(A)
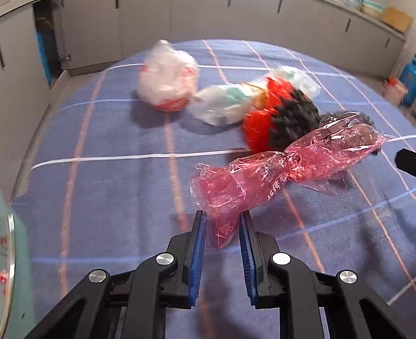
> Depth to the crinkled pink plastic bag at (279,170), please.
119 mm
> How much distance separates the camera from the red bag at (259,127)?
177 mm
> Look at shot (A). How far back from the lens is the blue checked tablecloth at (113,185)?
167 mm
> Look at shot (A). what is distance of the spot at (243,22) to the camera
1444 mm
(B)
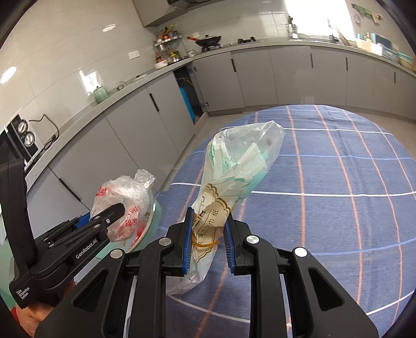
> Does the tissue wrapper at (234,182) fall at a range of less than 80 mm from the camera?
no
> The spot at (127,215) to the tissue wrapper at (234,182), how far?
147 mm
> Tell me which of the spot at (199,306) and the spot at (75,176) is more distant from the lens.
the spot at (75,176)
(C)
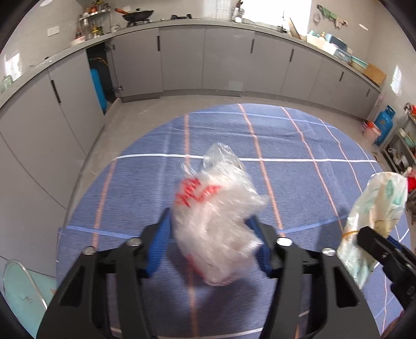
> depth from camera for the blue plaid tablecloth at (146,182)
156 mm
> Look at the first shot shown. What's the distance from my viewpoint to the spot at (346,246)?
151 mm
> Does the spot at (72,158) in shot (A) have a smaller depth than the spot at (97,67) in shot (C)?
yes
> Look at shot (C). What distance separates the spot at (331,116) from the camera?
1549 mm
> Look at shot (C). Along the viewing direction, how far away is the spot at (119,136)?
1102 mm
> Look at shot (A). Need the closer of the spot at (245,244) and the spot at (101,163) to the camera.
the spot at (245,244)
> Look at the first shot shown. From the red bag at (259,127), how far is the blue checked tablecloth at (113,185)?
127 mm
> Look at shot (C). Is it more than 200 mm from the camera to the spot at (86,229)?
no
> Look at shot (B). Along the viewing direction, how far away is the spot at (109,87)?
1184 mm
